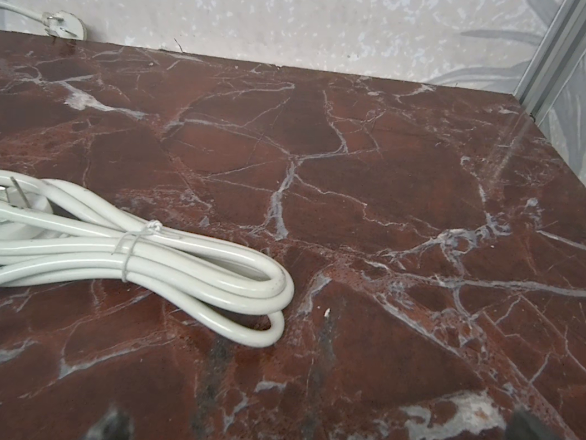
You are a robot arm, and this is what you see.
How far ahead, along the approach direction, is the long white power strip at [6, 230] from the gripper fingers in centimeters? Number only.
9.8
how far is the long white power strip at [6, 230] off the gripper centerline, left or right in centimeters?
left by 14.5
